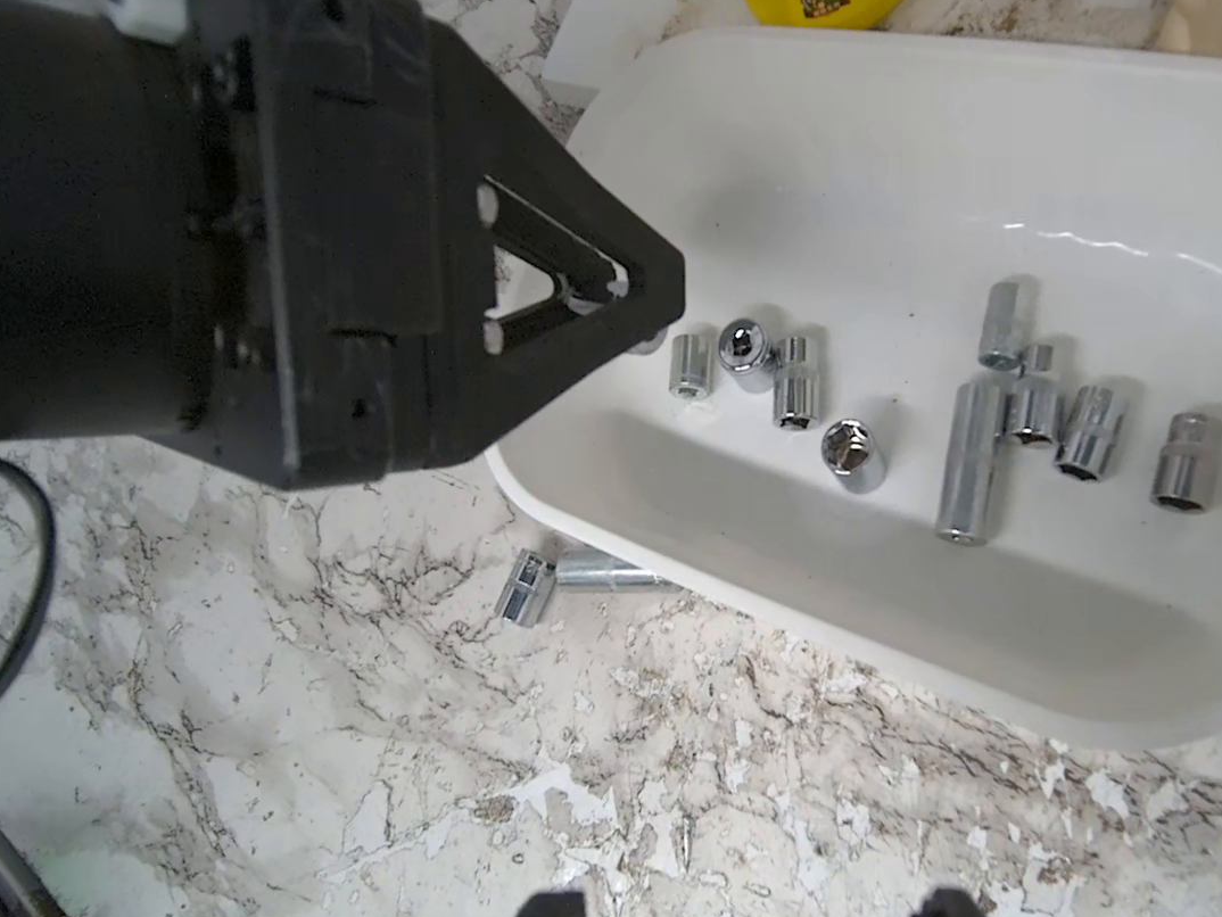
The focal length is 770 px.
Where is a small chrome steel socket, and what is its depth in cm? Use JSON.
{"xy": [1187, 476], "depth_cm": 22.1}
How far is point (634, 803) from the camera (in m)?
0.28
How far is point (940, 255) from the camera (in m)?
0.27
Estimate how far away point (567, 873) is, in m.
0.28
